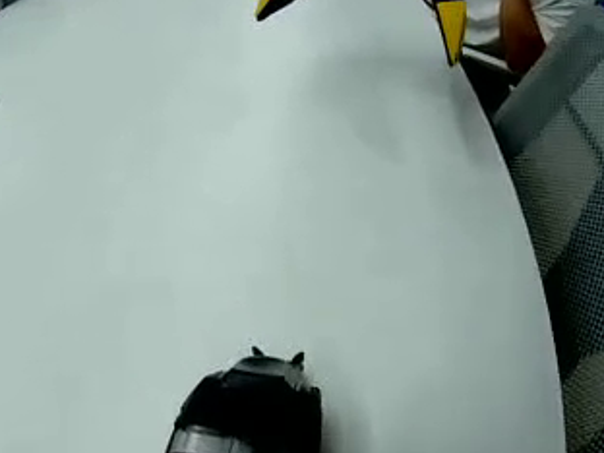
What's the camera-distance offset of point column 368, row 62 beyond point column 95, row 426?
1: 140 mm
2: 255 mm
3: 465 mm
2

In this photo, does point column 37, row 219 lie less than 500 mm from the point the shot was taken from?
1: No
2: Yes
2

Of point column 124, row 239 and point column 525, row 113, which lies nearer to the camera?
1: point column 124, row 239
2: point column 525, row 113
1

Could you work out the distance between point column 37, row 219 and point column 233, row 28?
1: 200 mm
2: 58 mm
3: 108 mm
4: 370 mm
4

